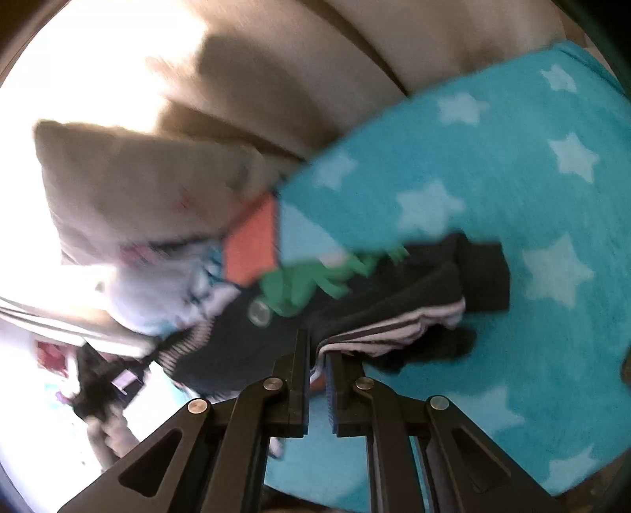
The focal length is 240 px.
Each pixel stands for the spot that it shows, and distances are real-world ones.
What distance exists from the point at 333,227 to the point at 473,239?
13.8cm

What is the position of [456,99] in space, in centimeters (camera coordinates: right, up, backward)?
(14.6, 17.2, -16.5)

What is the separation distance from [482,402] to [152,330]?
0.676m

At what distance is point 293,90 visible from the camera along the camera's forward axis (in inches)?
7.26

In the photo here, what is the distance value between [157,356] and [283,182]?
303mm

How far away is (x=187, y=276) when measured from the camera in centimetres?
40.1

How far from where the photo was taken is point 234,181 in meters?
0.241

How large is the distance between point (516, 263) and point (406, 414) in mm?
148

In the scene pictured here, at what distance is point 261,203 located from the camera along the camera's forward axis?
306 mm

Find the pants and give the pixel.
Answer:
(394, 307)

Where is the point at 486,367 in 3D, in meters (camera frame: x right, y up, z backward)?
(0.129, -0.071, -0.134)

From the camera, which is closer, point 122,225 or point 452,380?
point 452,380

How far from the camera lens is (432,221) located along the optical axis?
181mm

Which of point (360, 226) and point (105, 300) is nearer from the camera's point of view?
point (360, 226)

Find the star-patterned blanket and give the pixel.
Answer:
(512, 177)

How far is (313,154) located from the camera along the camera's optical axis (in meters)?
0.274

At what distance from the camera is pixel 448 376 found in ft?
0.500

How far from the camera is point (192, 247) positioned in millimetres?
375

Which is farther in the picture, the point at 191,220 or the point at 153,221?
the point at 191,220
